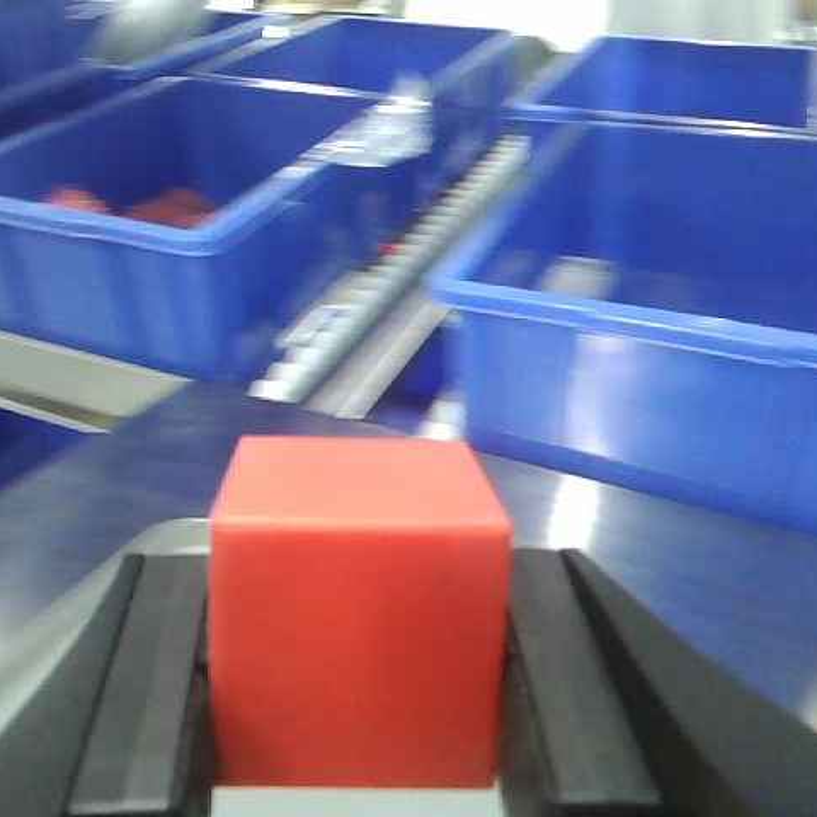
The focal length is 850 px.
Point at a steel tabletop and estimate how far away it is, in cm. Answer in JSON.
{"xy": [62, 509], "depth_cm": 57.0}
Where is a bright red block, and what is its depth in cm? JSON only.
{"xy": [356, 611], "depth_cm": 9.7}
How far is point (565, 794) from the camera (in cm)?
8.7
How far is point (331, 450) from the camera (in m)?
0.117
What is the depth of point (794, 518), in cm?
58.5
